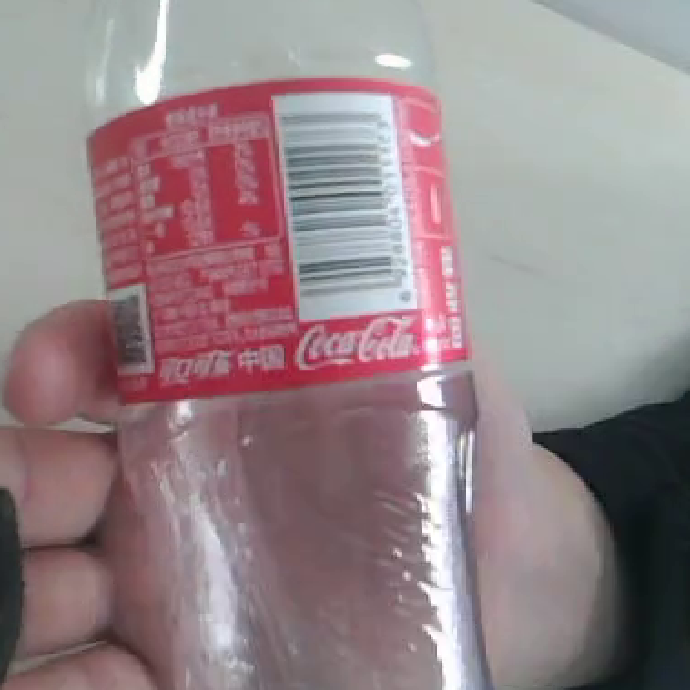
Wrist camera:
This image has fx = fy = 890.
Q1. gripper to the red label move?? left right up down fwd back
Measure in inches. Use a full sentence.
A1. Using the gripper's own axes, the move from the fingertips to the red label is 0.5 inches to the left, 1.7 inches up and 0.7 inches forward.

